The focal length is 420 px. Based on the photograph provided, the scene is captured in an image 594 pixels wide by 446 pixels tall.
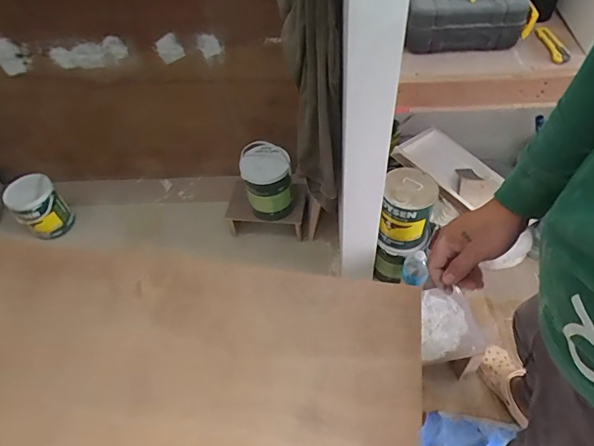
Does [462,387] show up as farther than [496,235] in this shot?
Yes

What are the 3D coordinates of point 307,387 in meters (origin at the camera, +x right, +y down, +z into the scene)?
(0.015, 0.241, 0.623)

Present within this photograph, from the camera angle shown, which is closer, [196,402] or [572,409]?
[572,409]

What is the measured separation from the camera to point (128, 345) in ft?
2.230

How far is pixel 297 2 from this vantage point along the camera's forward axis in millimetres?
908

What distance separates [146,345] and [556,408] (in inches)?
23.12

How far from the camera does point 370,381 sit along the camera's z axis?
0.621 metres

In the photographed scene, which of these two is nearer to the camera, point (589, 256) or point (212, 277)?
point (589, 256)

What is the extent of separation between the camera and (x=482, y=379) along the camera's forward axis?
128.8 cm

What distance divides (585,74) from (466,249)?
22.4 cm

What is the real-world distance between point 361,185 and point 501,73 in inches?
16.04

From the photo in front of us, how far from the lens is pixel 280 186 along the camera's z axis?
1493 millimetres

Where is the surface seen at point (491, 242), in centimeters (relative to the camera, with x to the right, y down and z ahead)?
(23.3, 2.3, 50.8)

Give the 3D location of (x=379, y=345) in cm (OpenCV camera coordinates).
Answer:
(12.6, 18.7, 64.7)

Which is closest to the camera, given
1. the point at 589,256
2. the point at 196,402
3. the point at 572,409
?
the point at 589,256

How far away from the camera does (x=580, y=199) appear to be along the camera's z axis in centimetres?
35.2

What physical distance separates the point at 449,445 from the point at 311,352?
808 mm

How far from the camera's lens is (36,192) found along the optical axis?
1598 millimetres

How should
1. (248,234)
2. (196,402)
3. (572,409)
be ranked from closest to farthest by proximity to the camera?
(572,409), (196,402), (248,234)

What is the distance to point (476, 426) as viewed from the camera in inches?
48.08

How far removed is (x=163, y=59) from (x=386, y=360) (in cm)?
136.2

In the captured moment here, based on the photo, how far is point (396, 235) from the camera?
130.9 cm

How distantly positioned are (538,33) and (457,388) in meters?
0.984
